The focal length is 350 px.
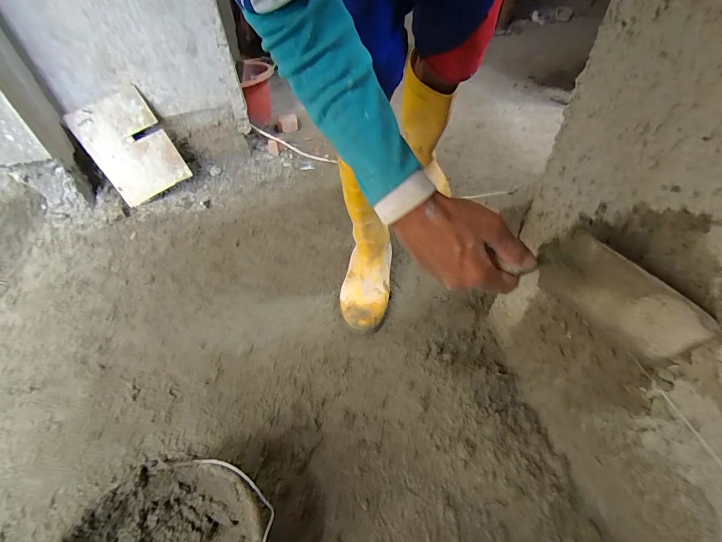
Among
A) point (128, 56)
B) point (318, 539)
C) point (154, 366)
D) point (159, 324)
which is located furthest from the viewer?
point (128, 56)

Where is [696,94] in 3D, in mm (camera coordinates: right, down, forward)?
(264, -139, 277)

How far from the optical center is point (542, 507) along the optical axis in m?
0.537

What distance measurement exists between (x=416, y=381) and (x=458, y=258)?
1.371ft

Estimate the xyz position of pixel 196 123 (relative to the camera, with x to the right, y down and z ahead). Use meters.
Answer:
(-0.547, -0.488, 1.170)

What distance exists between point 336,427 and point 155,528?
0.947ft

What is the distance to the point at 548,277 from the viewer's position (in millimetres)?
398

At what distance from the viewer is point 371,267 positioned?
2.487 ft

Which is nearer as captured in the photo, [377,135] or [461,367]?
[377,135]

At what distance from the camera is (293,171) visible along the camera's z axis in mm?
1219

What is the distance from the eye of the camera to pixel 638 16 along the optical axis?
0.304 meters

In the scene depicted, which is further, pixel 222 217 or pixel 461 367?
pixel 222 217

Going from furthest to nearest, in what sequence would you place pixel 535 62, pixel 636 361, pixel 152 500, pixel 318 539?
pixel 535 62
pixel 318 539
pixel 152 500
pixel 636 361

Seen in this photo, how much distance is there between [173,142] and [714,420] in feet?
4.375

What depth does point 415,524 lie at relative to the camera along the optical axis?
0.532 meters

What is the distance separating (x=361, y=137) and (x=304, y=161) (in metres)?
0.983

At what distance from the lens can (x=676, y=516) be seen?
387 millimetres

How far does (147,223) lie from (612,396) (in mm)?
1194

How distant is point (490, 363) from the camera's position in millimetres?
677

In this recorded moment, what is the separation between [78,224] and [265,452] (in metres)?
0.973

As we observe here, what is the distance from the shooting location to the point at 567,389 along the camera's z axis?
0.527 meters

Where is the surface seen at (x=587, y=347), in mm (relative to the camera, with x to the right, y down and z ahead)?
(296, 100, 462)

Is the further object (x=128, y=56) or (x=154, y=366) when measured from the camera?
(x=128, y=56)
